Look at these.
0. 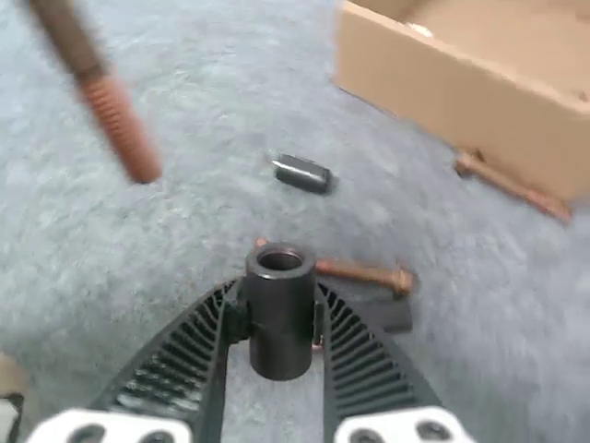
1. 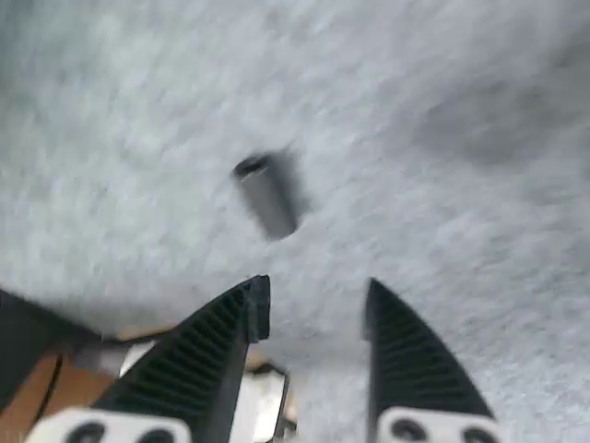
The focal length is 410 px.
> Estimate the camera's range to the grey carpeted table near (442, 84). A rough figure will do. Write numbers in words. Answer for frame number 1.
Fifteen centimetres.
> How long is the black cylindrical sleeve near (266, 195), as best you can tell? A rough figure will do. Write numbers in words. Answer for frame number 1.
Four centimetres.
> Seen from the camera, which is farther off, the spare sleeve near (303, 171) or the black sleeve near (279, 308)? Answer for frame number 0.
The spare sleeve.
